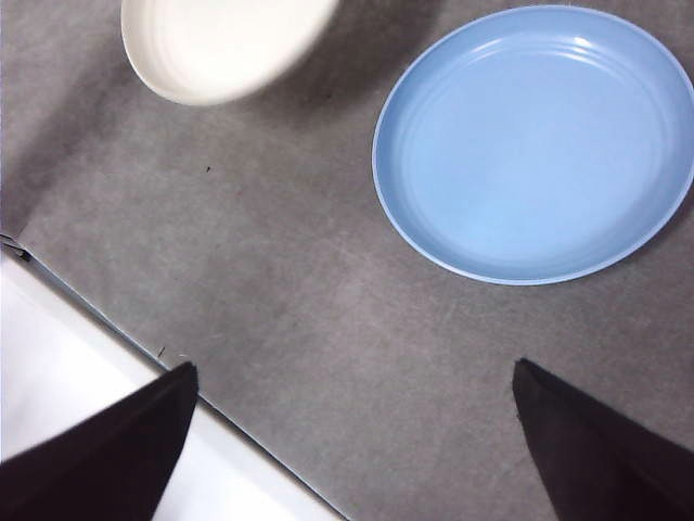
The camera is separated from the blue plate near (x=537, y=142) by 13.3 in.
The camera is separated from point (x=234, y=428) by 13.8 in.
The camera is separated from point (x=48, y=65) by 21.4 in.
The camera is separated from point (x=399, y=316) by 13.1 in.
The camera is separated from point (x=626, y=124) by 12.7 in.
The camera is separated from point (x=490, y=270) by 12.3 in.
